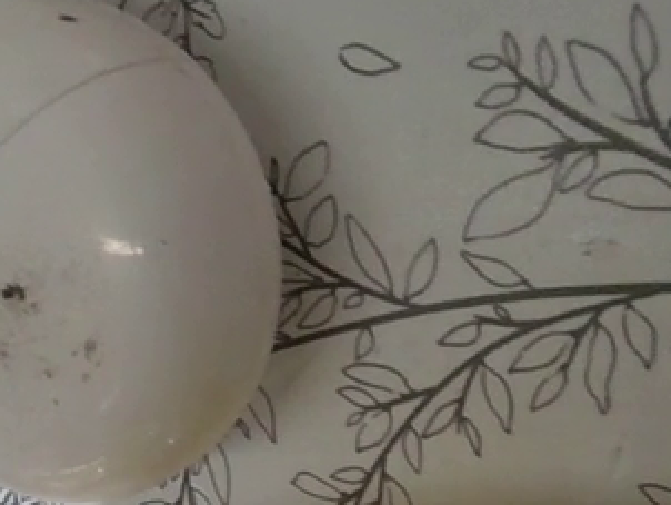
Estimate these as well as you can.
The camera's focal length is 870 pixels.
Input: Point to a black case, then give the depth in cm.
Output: This image doesn't seem to have a black case in it.
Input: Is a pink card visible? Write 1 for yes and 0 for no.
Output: 0
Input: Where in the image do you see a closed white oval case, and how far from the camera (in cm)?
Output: <61, 239>, 7.1 centimeters
